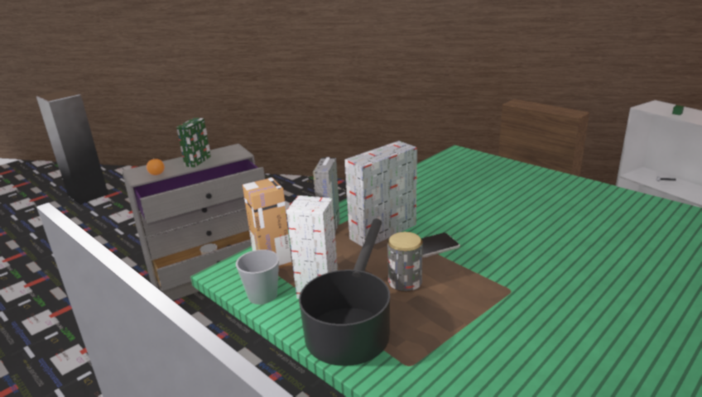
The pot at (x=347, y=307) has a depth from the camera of 1.11 m.
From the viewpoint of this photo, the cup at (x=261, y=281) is 1.10 m away.
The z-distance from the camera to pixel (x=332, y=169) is 1.34 m.
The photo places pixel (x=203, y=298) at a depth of 2.75 m.
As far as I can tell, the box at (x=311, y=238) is 1.07 m from the camera.
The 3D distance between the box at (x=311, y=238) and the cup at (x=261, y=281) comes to 0.14 m.
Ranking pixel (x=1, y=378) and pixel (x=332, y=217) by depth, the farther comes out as pixel (x=1, y=378).
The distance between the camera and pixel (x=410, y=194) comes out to 1.36 m.
